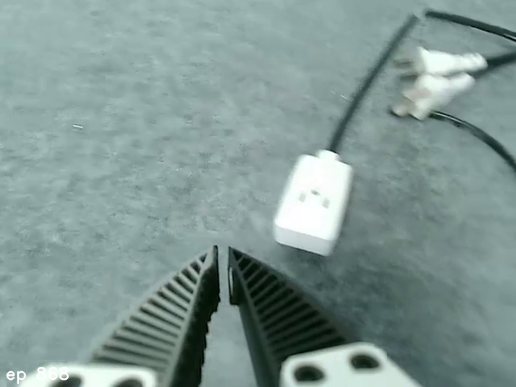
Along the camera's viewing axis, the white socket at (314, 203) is 18 cm out.
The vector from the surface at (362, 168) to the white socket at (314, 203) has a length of 5 cm.
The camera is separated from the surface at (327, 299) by 18 cm.
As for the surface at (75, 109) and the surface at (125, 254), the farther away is the surface at (75, 109).
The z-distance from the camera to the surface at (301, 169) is 19 cm.
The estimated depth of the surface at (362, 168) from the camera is 21 cm.
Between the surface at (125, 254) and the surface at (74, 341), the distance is 5 cm.
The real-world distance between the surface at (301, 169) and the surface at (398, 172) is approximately 6 cm.
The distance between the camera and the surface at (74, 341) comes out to 18 cm.
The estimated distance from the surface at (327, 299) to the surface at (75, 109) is 20 cm.
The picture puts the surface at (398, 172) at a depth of 20 cm.
